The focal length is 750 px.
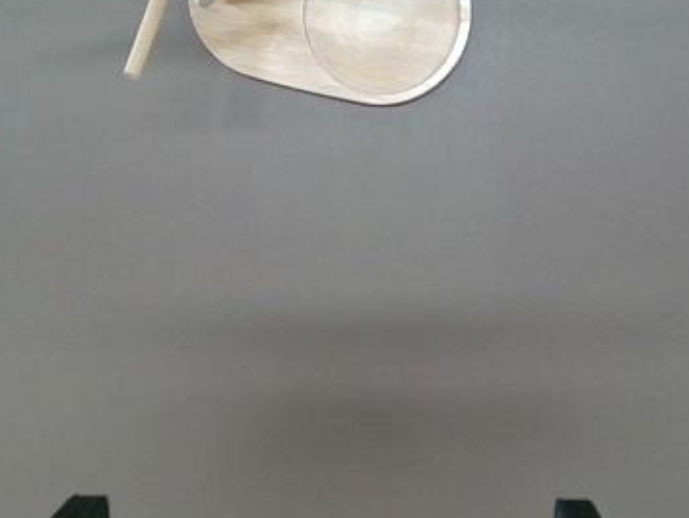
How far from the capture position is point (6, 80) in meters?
0.61

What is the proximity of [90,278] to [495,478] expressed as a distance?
36.8cm

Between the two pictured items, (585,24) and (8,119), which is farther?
(8,119)

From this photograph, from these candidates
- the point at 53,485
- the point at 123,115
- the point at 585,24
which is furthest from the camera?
the point at 53,485

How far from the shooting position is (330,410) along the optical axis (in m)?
0.62

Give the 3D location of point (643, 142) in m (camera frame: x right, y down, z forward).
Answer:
(0.230, -0.089, 0.563)

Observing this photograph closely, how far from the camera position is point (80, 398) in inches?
25.22

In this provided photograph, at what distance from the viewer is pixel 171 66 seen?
59.4cm

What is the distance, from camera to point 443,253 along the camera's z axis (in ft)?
1.94

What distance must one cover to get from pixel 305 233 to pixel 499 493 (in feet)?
0.87

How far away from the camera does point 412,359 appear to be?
60.7cm

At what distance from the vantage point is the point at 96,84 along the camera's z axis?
0.60 m

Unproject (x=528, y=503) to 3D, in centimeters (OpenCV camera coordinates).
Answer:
(15.1, 19.9, 61.4)

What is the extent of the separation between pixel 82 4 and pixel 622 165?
44.0cm

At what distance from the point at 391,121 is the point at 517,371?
0.22 metres

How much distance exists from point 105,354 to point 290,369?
0.504ft

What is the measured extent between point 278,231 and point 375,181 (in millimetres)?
87

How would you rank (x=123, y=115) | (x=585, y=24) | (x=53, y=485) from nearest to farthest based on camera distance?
(x=585, y=24), (x=123, y=115), (x=53, y=485)

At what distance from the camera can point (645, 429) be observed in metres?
0.59

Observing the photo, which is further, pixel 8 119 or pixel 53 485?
pixel 53 485

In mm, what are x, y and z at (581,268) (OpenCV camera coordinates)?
(186, 8, 582)

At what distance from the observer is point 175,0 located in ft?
1.92
